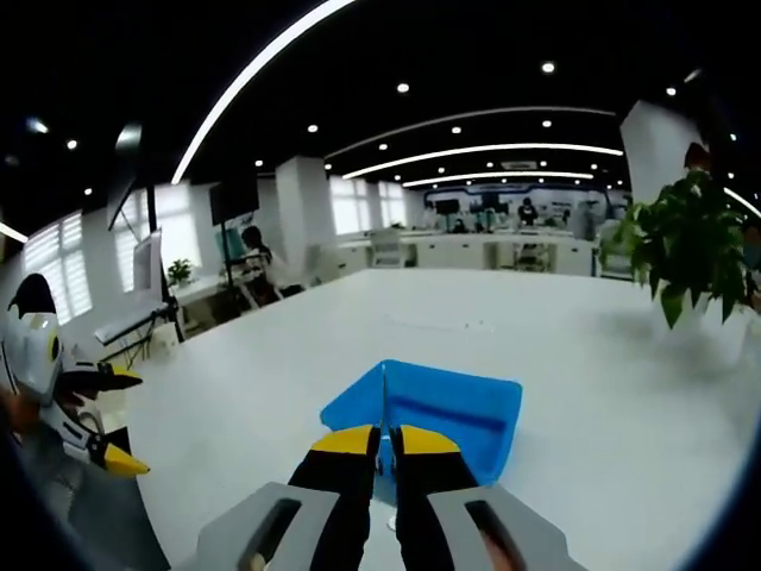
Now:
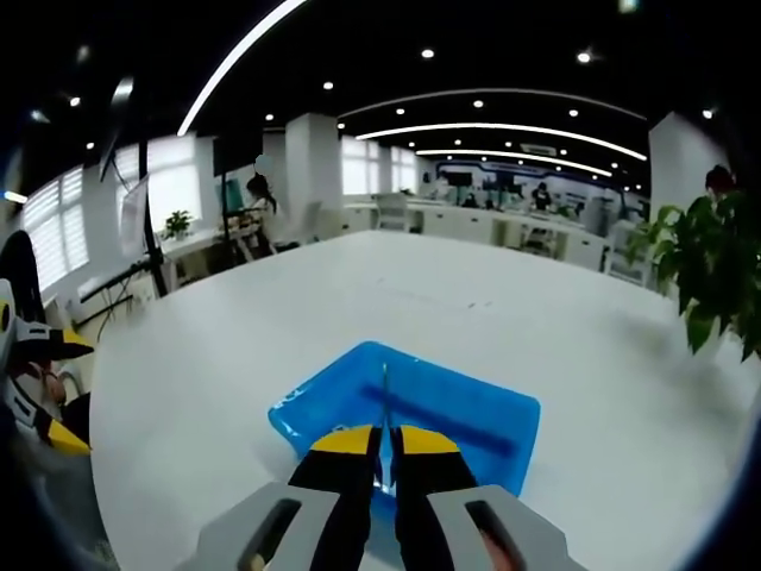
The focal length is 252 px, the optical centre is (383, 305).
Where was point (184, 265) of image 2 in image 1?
[188, 313]
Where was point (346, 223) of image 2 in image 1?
[343, 262]
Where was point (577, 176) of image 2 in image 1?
[560, 184]
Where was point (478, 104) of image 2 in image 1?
[456, 130]
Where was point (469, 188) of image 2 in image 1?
[457, 214]
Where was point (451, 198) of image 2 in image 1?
[441, 226]
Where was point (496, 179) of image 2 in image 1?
[482, 201]
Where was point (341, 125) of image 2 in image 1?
[328, 166]
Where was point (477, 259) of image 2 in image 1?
[469, 284]
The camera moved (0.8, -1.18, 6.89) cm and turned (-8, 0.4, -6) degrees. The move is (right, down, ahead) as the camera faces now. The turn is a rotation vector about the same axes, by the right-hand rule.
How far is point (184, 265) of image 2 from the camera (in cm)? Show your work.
Match in image 1: (188, 313)
Lens distortion: too large to triangulate
Depth by eye ~ 258.8 cm
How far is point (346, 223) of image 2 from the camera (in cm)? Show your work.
Match in image 1: (343, 262)
Lens distortion: small
Without the rotation = (343, 262) rotated by (8, -0.4, 6) degrees = (347, 220)
Disparity in y = 220 - 223 = -3 px, too small to triangulate
Depth by eye ~ 328.7 cm
